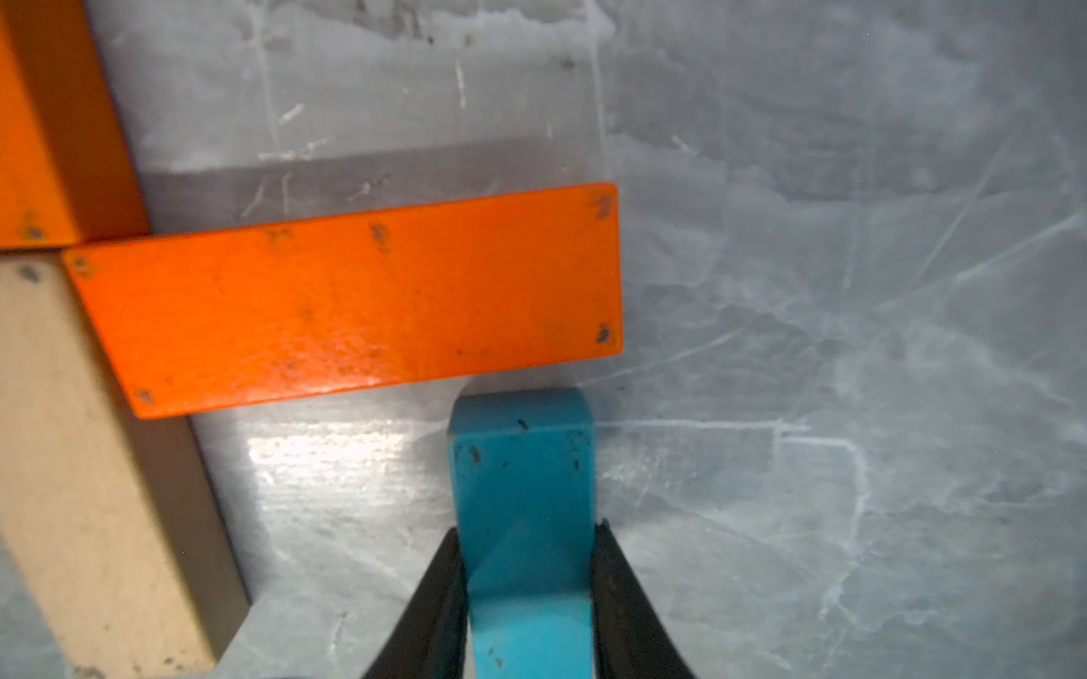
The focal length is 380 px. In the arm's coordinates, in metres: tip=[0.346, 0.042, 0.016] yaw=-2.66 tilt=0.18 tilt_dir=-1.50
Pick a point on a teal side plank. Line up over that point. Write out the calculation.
Teal side plank: pixel (522, 448)
Going straight down, the gripper lands at: (534, 549)
Gap right in the picture ~ -0.003 m
Gap up in the picture ~ 0.032 m
Picture right, in the arm's axes = (cos(yaw), sin(yaw)) = (cos(-2.66), sin(-2.66)) = (-0.886, -0.463)
Picture up, in the arm's axes = (-sin(yaw), cos(yaw)) = (0.463, -0.886)
Move = gap right * picture right + gap up * picture up = -0.003 * (-0.886, -0.463) + 0.032 * (0.463, -0.886) = (0.017, -0.027) m
New position = tip + move = (0.346, 0.042) + (0.017, -0.027) = (0.363, 0.015) m
Distance to move = sqrt(0.017**2 + (-0.027)**2) = 0.032 m
Lined up before the move (within 0.02 m)? 0.032 >= 0.02, so no
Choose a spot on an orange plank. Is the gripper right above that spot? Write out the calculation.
Orange plank: pixel (269, 312)
Going straight down, the gripper lands at: (534, 549)
Gap right in the picture ~ -0.048 m
Gap up in the picture ~ 0.059 m
Picture right, in the arm's axes = (cos(yaw), sin(yaw)) = (cos(-2.66), sin(-2.66)) = (-0.886, -0.463)
Picture up, in the arm's axes = (-sin(yaw), cos(yaw)) = (0.463, -0.886)
Move = gap right * picture right + gap up * picture up = -0.048 * (-0.886, -0.463) + 0.059 * (0.463, -0.886) = (0.070, -0.030) m
New position = tip + move = (0.346, 0.042) + (0.070, -0.030) = (0.416, 0.012) m
Distance to move = sqrt(0.070**2 + (-0.030)**2) = 0.076 m
Lined up (within 0.02 m)? 0.076 >= 0.02, so no
